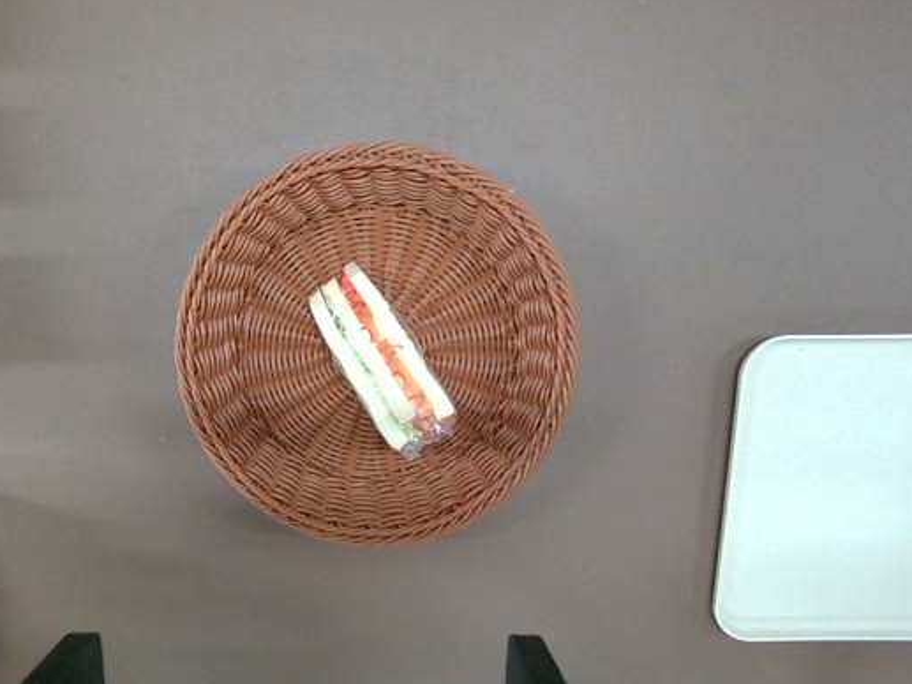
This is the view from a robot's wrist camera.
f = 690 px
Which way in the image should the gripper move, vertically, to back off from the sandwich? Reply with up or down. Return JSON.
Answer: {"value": "down"}
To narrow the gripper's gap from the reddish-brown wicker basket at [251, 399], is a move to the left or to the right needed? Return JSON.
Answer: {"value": "left"}
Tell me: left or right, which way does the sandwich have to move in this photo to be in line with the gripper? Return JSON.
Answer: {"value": "left"}
